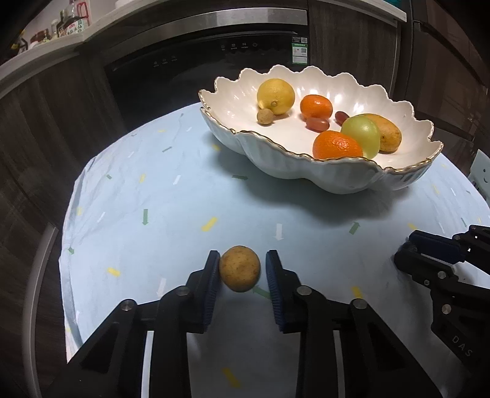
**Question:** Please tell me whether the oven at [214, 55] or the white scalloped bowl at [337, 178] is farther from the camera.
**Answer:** The oven.

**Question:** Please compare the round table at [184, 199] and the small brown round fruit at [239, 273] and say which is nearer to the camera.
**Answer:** The small brown round fruit.

